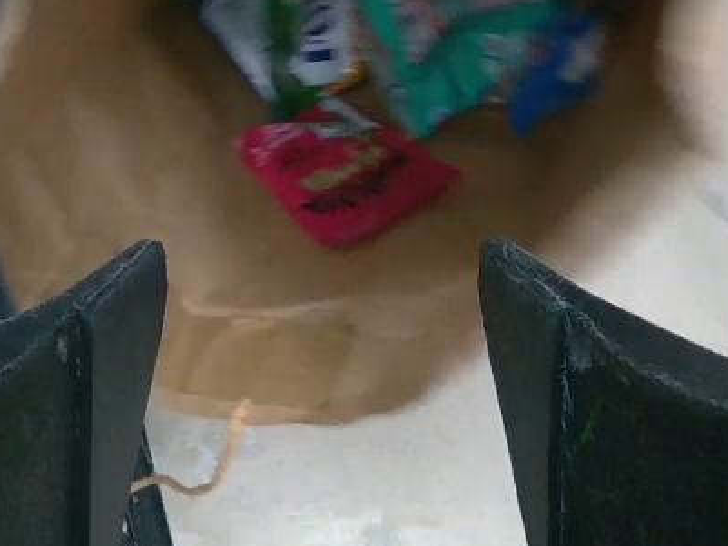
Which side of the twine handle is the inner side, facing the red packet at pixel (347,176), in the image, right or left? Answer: right
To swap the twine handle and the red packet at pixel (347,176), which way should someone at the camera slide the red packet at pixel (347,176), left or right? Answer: left
